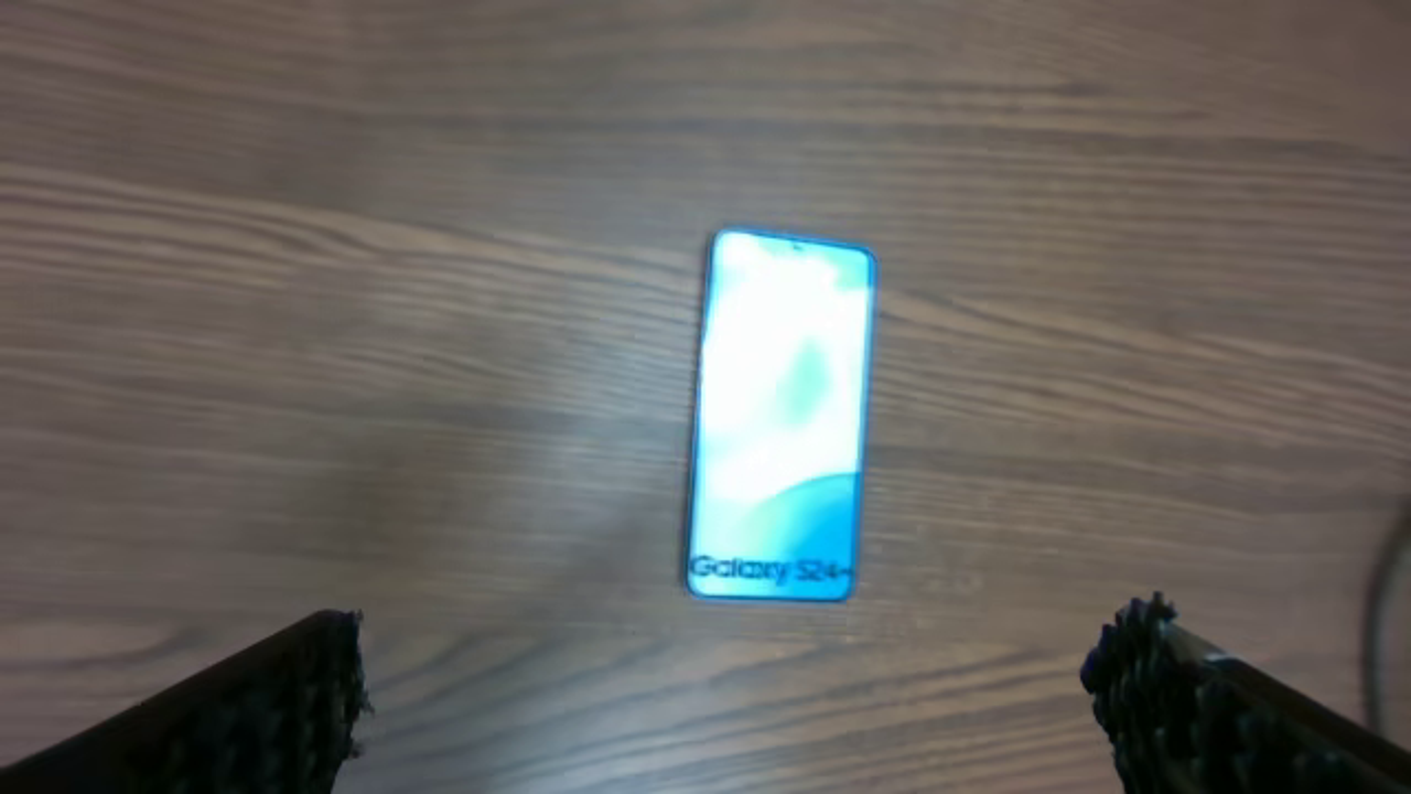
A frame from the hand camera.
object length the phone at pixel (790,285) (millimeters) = 156
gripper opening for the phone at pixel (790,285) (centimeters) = 8
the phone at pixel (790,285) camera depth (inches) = 12
